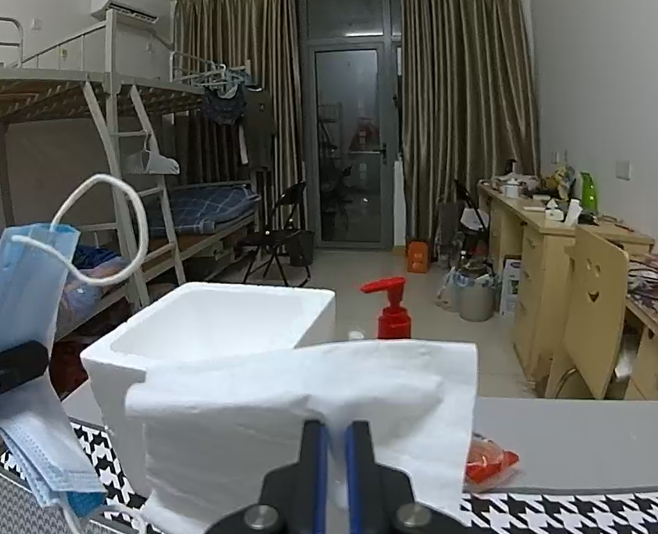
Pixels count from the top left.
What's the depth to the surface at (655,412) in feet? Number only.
1.4
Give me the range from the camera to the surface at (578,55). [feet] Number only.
7.2
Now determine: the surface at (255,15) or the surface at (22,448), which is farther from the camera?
surface at (255,15)
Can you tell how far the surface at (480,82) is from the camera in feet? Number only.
10.8
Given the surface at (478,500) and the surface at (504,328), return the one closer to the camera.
surface at (478,500)
